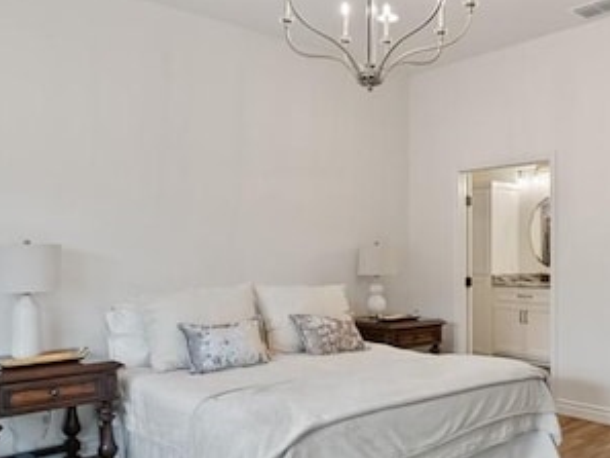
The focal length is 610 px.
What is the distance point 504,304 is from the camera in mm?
6868

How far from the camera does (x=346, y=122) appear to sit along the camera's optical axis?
520 cm

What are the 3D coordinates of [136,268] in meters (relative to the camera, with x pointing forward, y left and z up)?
(4.10, 1.07, -0.26)

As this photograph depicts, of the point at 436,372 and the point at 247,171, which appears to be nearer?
the point at 436,372

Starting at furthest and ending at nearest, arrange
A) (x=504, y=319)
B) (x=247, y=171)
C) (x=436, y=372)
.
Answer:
(x=504, y=319)
(x=247, y=171)
(x=436, y=372)

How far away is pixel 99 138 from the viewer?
4.00m

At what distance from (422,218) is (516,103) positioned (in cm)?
134

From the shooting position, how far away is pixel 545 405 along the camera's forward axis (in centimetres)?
308

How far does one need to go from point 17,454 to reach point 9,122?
190 centimetres

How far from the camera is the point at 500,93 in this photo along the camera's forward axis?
4874 mm

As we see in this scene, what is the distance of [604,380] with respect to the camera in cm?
410

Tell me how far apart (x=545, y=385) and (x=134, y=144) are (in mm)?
2926

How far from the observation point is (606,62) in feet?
13.6

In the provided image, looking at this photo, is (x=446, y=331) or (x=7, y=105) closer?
(x=7, y=105)

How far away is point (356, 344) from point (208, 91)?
205 centimetres

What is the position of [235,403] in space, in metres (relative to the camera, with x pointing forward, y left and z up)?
(2.66, 0.29, -0.76)

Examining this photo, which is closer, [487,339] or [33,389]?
[33,389]

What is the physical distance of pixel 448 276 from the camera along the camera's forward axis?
5.26 metres

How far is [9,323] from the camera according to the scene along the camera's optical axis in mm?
3670

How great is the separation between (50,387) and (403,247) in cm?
333

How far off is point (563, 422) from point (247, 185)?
289 centimetres

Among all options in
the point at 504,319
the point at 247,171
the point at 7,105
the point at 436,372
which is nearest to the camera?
the point at 436,372

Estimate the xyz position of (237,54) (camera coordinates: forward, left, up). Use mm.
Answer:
(4587, 464, 1258)
